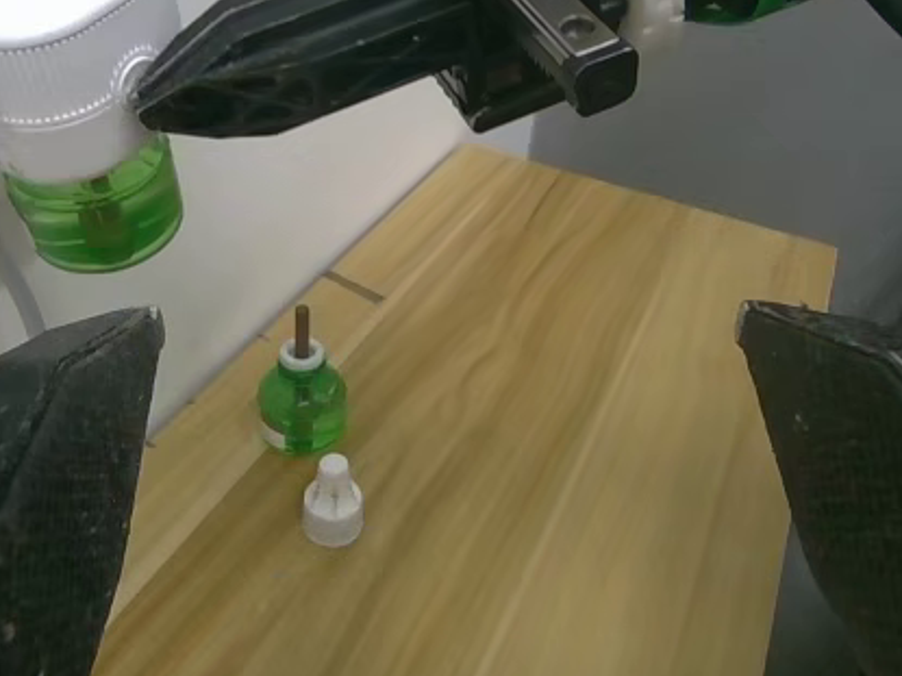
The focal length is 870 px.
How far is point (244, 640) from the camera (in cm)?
35.3
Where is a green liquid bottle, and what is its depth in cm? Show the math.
Pixel: (98, 211)
Edge pixels: (28, 230), (178, 192)
Apparent size = sqrt((178 - 28)**2 + (230 - 192)**2) = 155 px
Actual size ~ 3.9 cm
Distance from the camera = focal length * actual size / apparent size = 870 * 3.9 / 155 = 21.9 cm
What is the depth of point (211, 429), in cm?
43.5
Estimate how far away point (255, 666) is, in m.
0.345
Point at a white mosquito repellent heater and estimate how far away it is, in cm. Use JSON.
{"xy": [35, 16], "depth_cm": 17.9}
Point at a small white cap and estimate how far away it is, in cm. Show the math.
Pixel: (329, 501)
Edge pixels: (303, 499), (364, 499)
Apparent size = 364 - 303 = 61 px
Actual size ~ 2.7 cm
Distance from the camera = focal length * actual size / apparent size = 870 * 2.7 / 61 = 38.5 cm
